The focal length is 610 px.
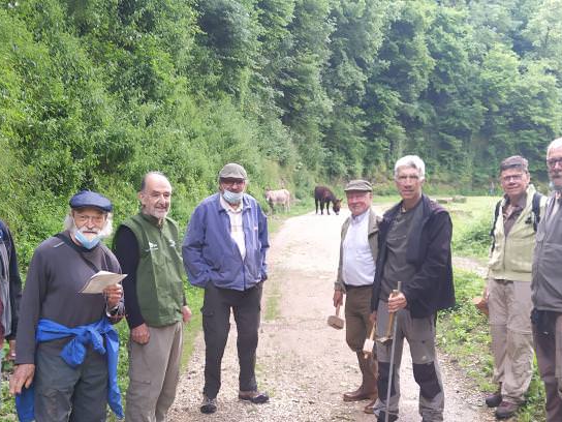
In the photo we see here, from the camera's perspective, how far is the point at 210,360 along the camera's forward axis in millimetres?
5215

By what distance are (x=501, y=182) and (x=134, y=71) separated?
1084 centimetres

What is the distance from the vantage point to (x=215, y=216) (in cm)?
518

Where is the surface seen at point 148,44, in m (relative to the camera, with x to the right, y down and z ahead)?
(-3.17, -3.96, 14.64)

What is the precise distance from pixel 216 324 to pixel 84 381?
68.4 inches

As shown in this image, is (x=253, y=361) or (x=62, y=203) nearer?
(x=253, y=361)

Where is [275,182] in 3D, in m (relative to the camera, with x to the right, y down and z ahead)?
(-0.23, -1.20, 25.79)

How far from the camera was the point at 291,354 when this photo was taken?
278 inches

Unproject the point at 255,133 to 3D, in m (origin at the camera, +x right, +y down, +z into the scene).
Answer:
(-0.97, -2.99, 23.66)

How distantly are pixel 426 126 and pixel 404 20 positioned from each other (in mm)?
8702

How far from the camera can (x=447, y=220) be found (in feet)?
14.4

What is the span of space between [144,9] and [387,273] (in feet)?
41.1

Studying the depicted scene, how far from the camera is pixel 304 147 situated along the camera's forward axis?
112ft

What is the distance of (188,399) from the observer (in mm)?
5541

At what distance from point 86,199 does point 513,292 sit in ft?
11.8

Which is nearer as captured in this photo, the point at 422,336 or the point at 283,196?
the point at 422,336

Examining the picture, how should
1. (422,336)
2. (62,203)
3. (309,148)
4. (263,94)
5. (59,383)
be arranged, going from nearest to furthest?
1. (59,383)
2. (422,336)
3. (62,203)
4. (263,94)
5. (309,148)

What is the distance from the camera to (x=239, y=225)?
17.3 ft

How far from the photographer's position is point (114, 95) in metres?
12.6

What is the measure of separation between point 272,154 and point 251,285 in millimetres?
21831

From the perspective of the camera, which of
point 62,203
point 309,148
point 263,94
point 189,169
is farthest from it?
point 309,148

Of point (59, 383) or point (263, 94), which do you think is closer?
point (59, 383)

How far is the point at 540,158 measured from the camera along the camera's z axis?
50.6 m
